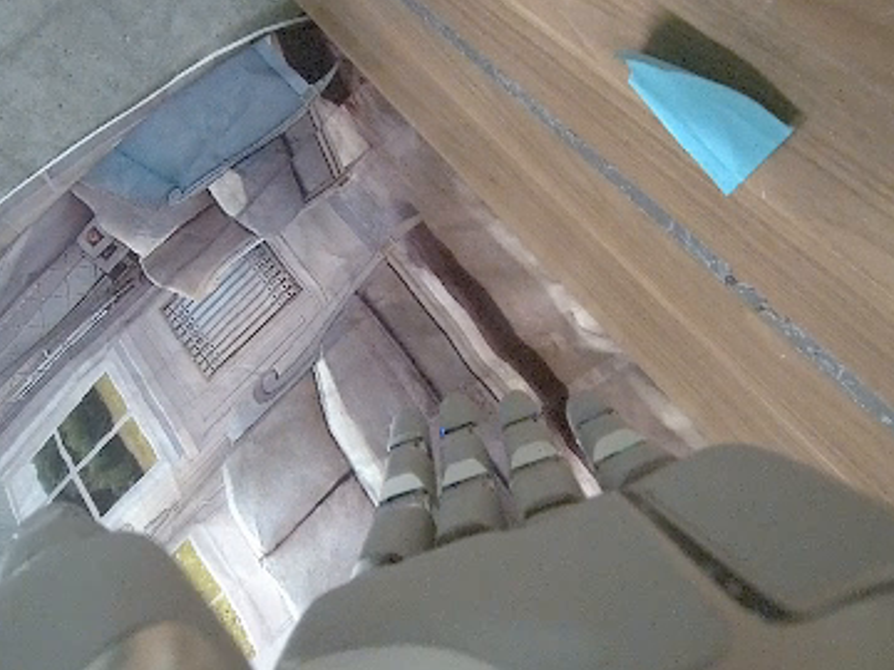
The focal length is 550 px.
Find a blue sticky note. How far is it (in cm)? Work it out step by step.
Pixel: (726, 130)
Edges: (657, 60), (761, 163)
Size in pixels = √((761 - 657)² + (163 - 60)²) = 146 px
Physical size ≈ 6.5 cm
Depth = focal length · physical size / size in pixels = 550 · 6.5 / 146 = 24.5 cm
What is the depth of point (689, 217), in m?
0.329
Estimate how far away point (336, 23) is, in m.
0.743
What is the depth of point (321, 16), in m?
0.795
